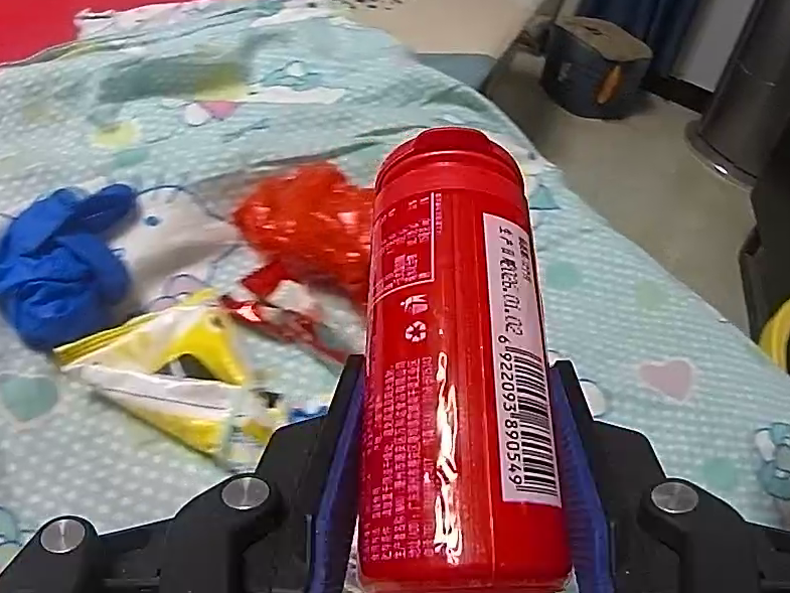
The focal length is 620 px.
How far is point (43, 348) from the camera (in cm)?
20.6
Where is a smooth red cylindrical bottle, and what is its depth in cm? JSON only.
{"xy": [462, 521], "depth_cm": 8.2}
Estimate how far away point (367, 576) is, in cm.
8.2
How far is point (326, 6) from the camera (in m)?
0.537
